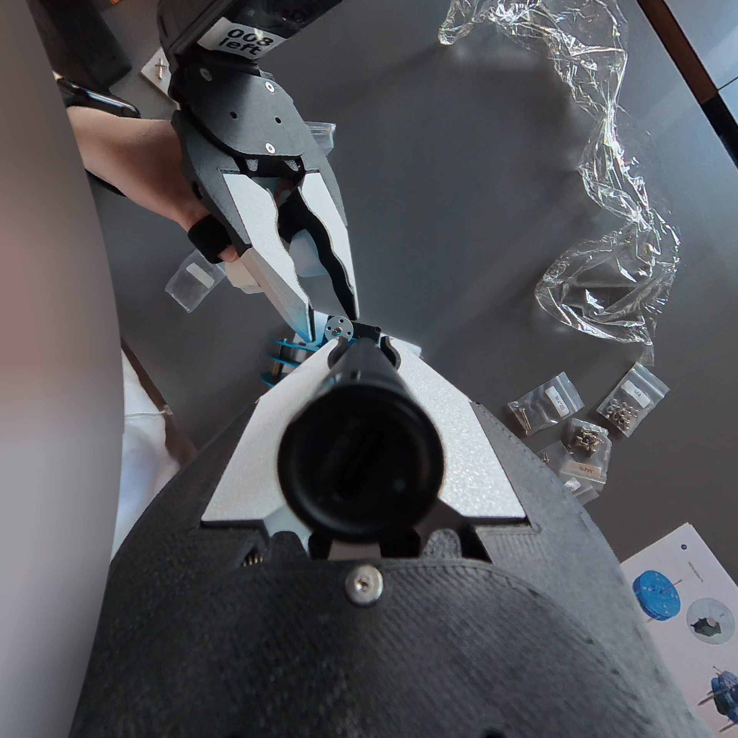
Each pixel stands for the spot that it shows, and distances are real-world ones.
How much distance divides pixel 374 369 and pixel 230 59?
0.216 m

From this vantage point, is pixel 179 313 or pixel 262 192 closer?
pixel 262 192

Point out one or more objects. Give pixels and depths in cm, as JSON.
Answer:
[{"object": "printed sheet", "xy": [687, 619], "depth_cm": 29.7}, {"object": "black screwdriver", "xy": [359, 451], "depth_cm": 5.8}]

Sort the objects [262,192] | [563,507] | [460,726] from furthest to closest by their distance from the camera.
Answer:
1. [262,192]
2. [563,507]
3. [460,726]

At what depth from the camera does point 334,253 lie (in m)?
0.213

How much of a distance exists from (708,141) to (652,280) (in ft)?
0.458

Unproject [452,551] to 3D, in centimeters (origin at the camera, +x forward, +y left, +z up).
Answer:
(5.8, -1.6, -3.4)

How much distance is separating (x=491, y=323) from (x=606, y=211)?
0.151 m

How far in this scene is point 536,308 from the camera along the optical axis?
0.298m

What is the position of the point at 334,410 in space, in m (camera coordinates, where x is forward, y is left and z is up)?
(0.056, 0.006, -0.007)

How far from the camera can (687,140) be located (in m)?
0.289

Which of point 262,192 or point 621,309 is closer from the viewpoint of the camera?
point 262,192

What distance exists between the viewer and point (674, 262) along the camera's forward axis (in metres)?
0.287

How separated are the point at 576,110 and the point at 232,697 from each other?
434 millimetres

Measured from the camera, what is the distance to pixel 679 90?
0.287 m

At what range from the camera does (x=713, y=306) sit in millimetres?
294

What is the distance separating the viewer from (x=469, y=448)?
0.260 ft

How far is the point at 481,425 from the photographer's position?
0.284ft
